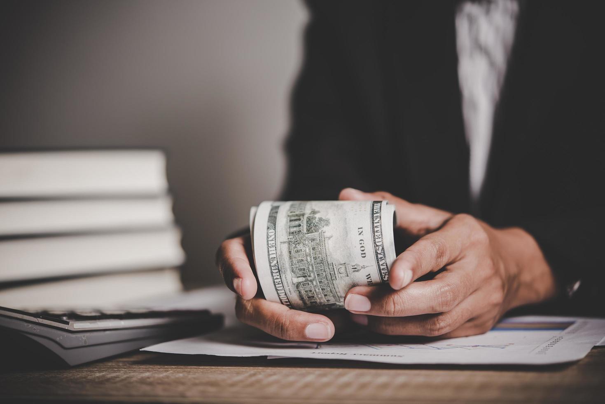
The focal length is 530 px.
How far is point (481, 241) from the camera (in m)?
0.269
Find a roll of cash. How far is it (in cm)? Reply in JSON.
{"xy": [320, 249], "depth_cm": 25.1}
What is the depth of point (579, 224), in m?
0.315
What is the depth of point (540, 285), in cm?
31.7
